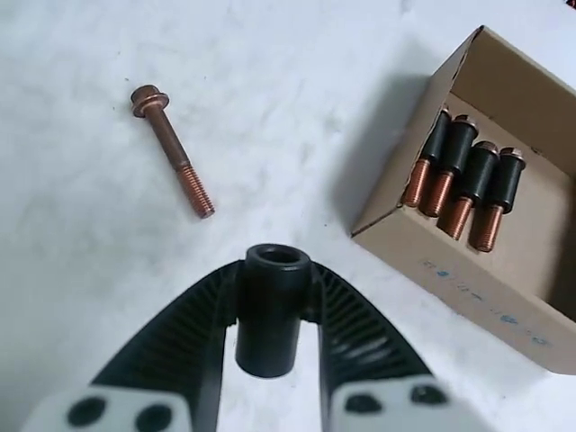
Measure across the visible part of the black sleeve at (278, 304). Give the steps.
Actual size ≈ 4.2 cm
Edge pixels: (275, 377), (281, 244)
Size in the image = √((281 − 275)² + (377 − 244)²) = 133 px
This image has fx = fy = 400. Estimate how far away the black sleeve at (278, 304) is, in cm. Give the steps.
Depth = focal length × actual size / size in the image = 400 × 4.2 / 133 = 12.6 cm
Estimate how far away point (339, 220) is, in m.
0.235
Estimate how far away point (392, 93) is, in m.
0.278
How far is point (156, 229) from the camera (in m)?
0.205
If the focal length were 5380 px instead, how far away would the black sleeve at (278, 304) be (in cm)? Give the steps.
Depth = focal length × actual size / size in the image = 5380 × 4.2 / 133 = 169.9 cm
